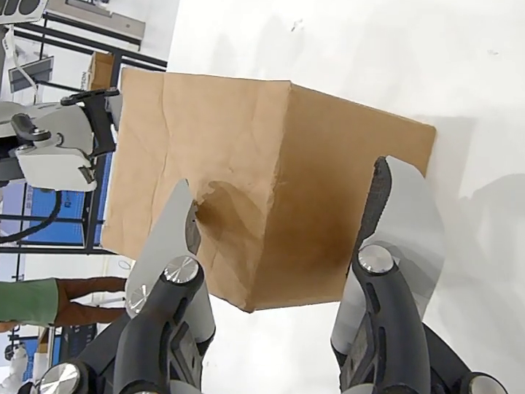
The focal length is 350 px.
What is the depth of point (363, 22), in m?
0.204
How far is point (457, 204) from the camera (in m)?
0.144
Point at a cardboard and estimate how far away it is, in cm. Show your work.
Position in the image: (274, 161)
Edges: (220, 297), (286, 82)
Size in the image = sqrt((286 - 220)^2 + (297 - 82)^2) = 225 px
Actual size: about 7.7 cm
Distance from the camera = focal length * actual size / size in the image = 350 * 7.7 / 225 = 12.0 cm
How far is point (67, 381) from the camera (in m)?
0.071
